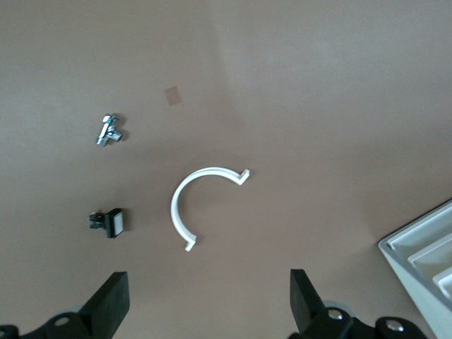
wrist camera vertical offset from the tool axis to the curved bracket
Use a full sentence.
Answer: In the wrist view, the vertical jog that puts the tool tip in line with the curved bracket is 3.2cm up.
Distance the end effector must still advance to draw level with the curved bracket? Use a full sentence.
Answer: The forward offset of the curved bracket from the gripper's fingertips along the tool axis is 34.2cm.
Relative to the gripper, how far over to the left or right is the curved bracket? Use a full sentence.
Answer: Centering the tool tip on the curved bracket calls for a sideways translation of 0.1cm to the right.
